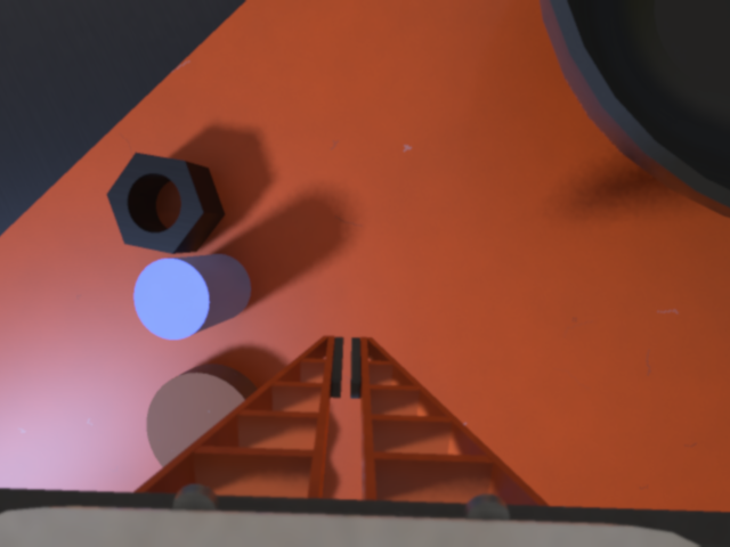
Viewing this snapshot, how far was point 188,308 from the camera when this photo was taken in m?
0.141

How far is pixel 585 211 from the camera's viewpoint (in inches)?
5.99

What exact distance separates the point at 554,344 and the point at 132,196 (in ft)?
0.507

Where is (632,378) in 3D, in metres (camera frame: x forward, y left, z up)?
(0.154, -0.088, -0.035)

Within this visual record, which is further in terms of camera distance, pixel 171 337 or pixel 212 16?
pixel 212 16

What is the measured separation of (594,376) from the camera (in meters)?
0.156

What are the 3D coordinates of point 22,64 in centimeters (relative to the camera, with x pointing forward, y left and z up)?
(17.9, 13.6, 8.3)

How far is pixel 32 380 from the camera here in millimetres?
190

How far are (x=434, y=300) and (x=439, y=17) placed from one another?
95 millimetres

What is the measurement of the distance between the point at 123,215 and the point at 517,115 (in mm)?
138

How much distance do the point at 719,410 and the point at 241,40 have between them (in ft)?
0.668

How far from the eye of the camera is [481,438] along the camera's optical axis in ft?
0.536

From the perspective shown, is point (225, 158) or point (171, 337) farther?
point (225, 158)

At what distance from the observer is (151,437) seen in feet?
0.556

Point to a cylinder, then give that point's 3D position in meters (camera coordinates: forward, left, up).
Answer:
(191, 294), at (0.140, 0.054, -0.007)

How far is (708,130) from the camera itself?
139mm

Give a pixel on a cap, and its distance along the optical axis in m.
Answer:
[193,407], 0.166 m

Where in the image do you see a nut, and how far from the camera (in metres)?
(143, 198), 0.166 metres

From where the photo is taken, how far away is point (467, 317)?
16.1cm
